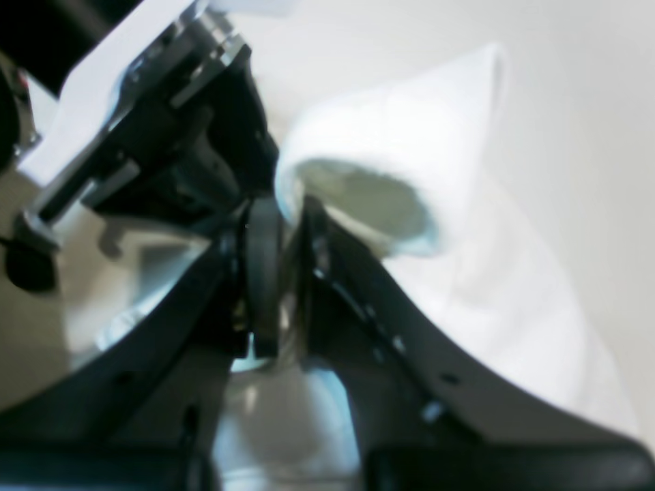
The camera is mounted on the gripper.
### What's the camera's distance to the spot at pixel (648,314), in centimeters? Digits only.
20.3

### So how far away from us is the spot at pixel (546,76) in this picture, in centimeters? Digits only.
22.0

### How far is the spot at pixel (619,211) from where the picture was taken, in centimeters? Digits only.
21.0

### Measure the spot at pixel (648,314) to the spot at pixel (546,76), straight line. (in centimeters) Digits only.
14.1

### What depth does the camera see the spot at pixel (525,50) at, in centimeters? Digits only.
22.2

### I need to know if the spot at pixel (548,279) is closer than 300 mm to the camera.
yep

